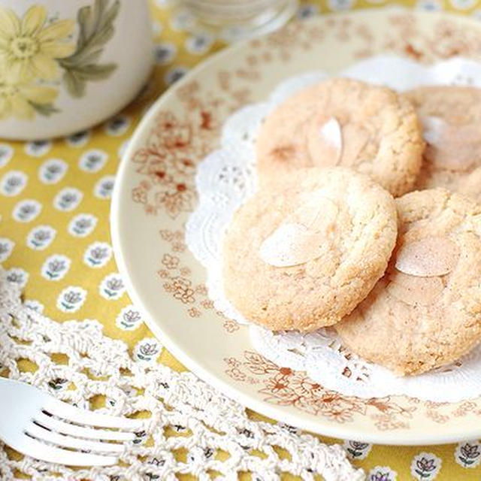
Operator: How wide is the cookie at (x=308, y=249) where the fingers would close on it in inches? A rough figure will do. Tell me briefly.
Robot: A gripper closing on the cookie at (x=308, y=249) needs an opening of about 3 in.
